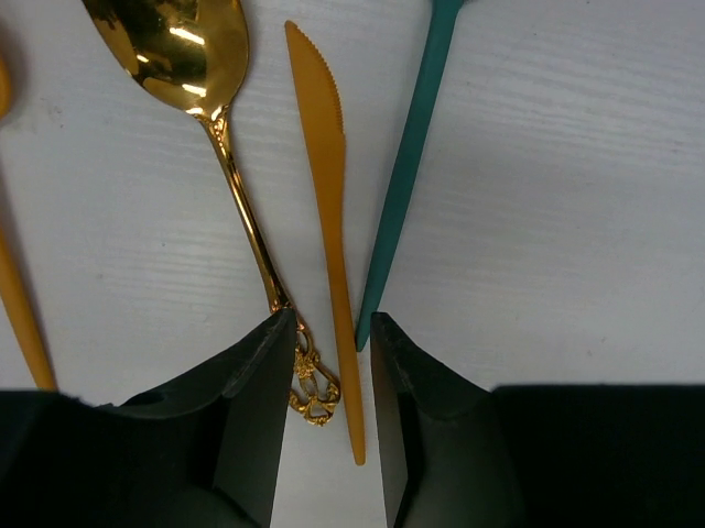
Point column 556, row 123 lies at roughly 147 mm from the camera.
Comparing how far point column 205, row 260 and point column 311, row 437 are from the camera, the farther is point column 311, row 437.
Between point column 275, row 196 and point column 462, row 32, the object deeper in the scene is point column 275, row 196.
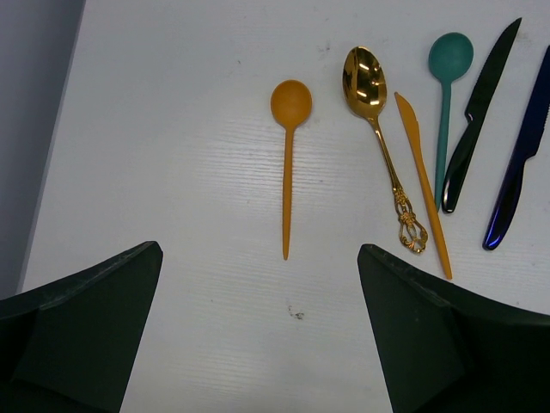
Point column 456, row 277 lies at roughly 304 mm from the camera.
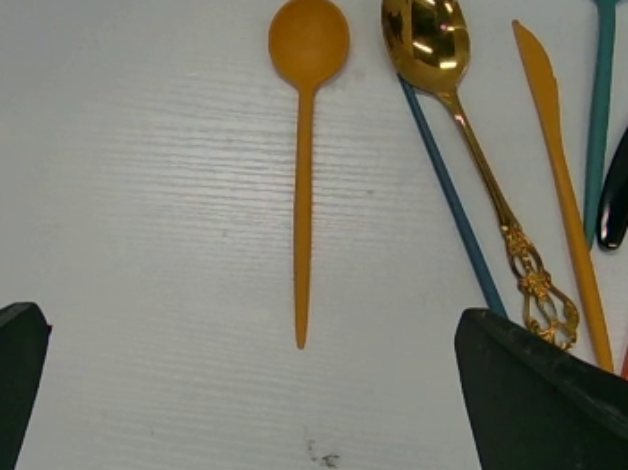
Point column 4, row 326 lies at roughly 127 mm from the camera.
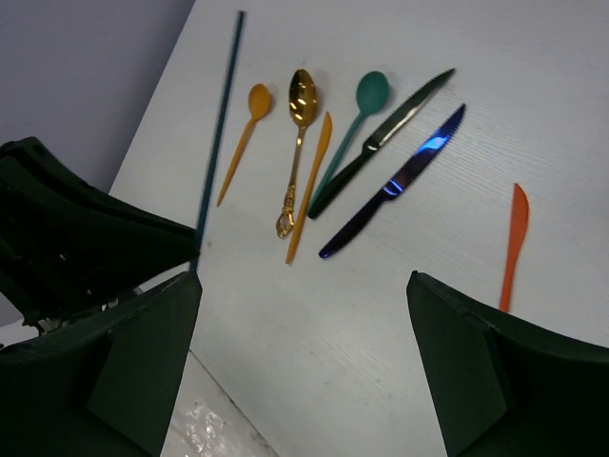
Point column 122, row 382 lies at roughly 88 mm from the camera.
